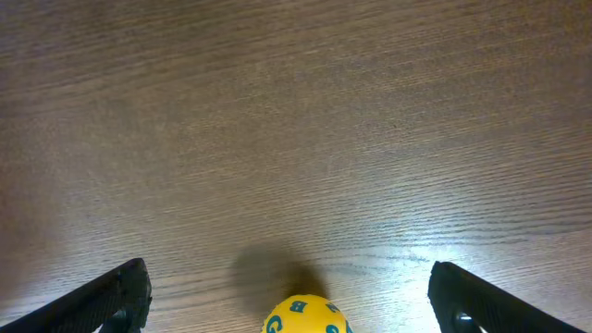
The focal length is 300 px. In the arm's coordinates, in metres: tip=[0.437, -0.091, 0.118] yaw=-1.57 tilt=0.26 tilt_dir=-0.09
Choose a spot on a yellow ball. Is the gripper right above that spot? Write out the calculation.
Yellow ball: pixel (305, 314)
Where the gripper would land: (289, 183)
Gap right in the picture ≈ 0.010 m
Gap up in the picture ≈ -0.077 m
Picture right, in the arm's axes = (cos(yaw), sin(yaw)) = (cos(-1.57), sin(-1.57)) = (0.001, -1.000)
Picture up, in the arm's axes = (-sin(yaw), cos(yaw)) = (1.000, 0.001)
Move = gap right × picture right + gap up × picture up = 0.010 × (0.001, -1.000) + (-0.077) × (1.000, 0.001) = (-0.077, -0.010) m
New position = tip + move = (0.437, -0.091) + (-0.077, -0.010) = (0.360, -0.101) m
Length of the move = √((-0.077)² + (-0.010)²) = 0.078 m
Lined up (within 0.02 m)? 0.078 ≥ 0.02, so no
